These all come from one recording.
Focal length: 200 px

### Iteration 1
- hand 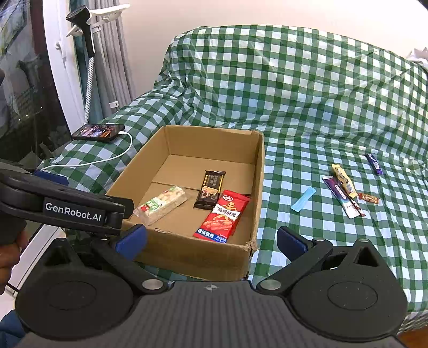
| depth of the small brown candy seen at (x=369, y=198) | 443mm. |

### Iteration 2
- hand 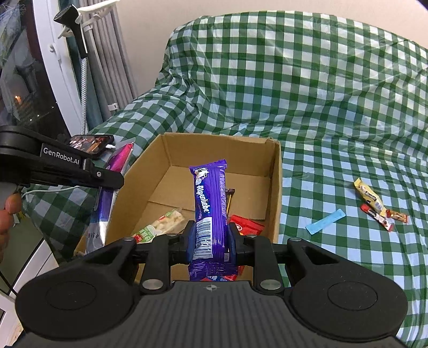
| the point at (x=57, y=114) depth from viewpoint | 893mm. |
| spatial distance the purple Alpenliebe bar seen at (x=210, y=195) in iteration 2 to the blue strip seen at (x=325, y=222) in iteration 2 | 350mm. |

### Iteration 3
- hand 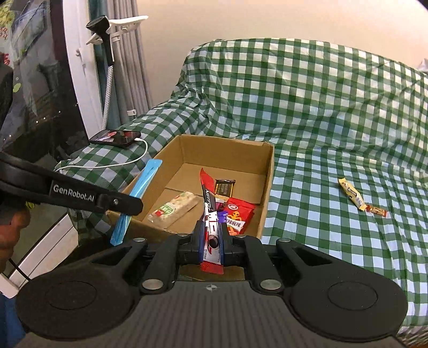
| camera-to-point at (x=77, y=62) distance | 830mm. |

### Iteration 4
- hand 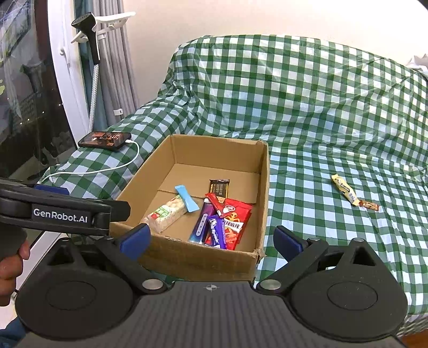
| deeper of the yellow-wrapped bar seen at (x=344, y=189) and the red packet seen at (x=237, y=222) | The yellow-wrapped bar. |
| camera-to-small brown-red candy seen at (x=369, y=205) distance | 452mm. |
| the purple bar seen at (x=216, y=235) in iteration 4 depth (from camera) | 373mm. |
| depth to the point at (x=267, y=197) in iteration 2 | 419mm. |
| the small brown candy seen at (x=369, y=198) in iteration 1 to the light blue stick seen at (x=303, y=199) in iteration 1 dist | 217mm. |
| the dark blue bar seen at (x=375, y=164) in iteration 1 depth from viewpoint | 537mm. |
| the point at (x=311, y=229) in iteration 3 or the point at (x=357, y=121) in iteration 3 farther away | The point at (x=357, y=121) in iteration 3. |
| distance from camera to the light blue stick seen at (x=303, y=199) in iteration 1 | 482mm. |
